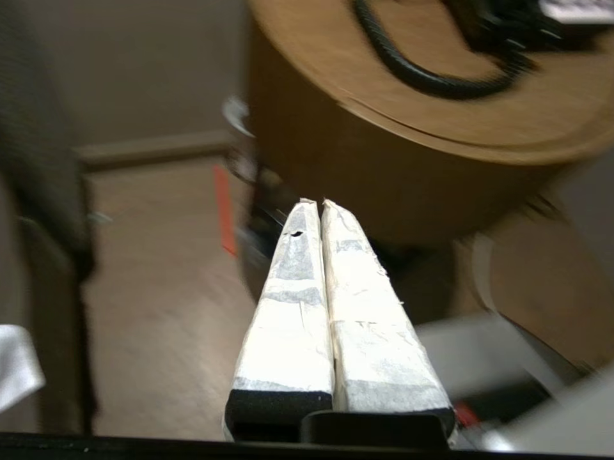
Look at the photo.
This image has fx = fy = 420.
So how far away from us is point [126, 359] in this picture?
0.805 m
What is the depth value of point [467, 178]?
0.377 m
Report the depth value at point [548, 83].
0.427 m
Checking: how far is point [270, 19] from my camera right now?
0.381 m
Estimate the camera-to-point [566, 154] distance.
0.379 m
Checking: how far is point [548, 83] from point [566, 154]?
0.093 m
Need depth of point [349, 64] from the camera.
0.371 m
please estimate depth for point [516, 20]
0.412 m
